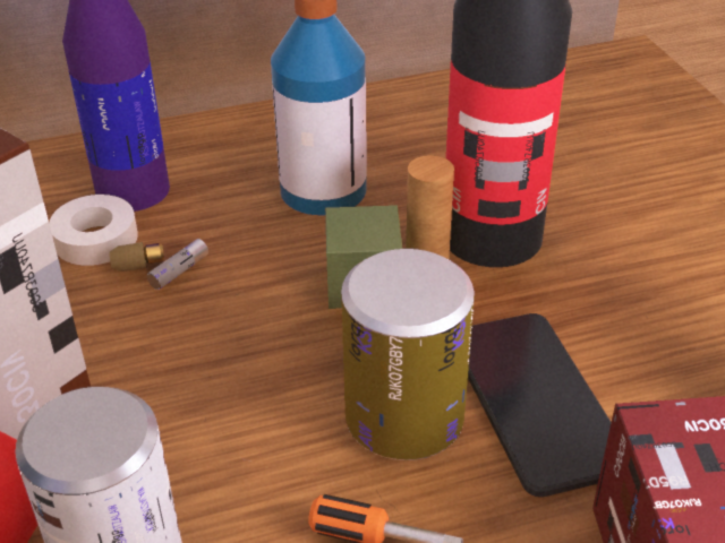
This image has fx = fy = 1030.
The point at <308, 50> appears at a camera distance of seven hundred thirty-two millimetres.
The battery at <177, 264> appears at a camera distance of seven hundred forty-seven millimetres.
The screwdriver at <365, 523> appears at a camera distance of five hundred sixty-four millimetres.
The point at <429, 447> appears at a camera distance of six hundred thirteen millimetres.
The bottle at <320, 111> appears at a camera distance of seven hundred fifty millimetres.
The cylinder at <429, 205> appears at a camera distance of seven hundred sixteen millimetres.
The scene depth at the point at <203, 108> is one thousand eighteen millimetres.
